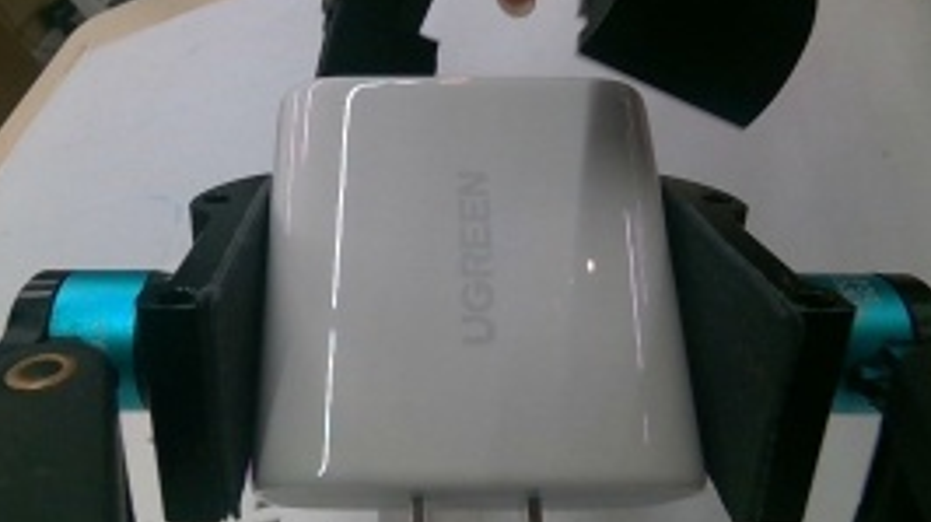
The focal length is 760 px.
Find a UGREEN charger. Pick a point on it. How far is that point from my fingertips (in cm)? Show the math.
Where the fingertips would meet: at (457, 278), depth: about 11.4 cm
UGREEN charger: at (477, 380), depth: about 8.5 cm
Ahead = object depth - fingertip depth = 8.5 - 11.4 = -2.9 cm
Right of the fingertips: about 0.0 cm
Down from the fingertips: about 0.9 cm
Straight-line distance = sqrt(ahead^2 + right^2 + down^2) = sqrt((-2.9)^2 + 0.0^2 + 0.9^2) = 3.0 cm
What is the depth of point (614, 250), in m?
0.090
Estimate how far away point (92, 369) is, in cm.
6.9
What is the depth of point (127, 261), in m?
0.352
